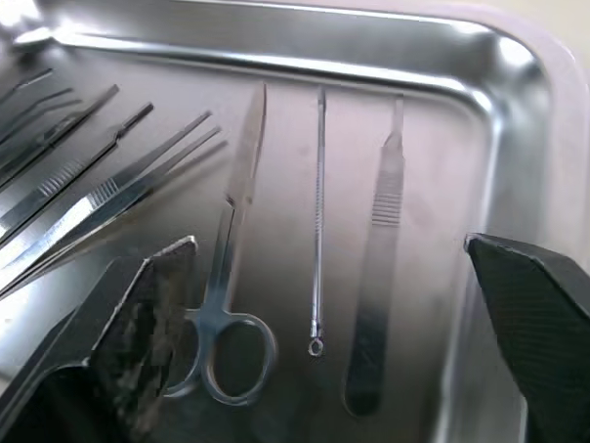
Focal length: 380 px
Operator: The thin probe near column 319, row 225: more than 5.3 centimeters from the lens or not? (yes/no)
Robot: Yes
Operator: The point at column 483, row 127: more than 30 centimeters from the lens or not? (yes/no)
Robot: No
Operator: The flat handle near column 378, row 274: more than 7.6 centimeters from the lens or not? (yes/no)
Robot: Yes
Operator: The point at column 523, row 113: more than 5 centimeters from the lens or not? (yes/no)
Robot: Yes
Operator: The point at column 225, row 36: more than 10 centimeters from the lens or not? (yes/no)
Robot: Yes
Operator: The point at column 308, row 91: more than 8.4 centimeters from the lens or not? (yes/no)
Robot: Yes
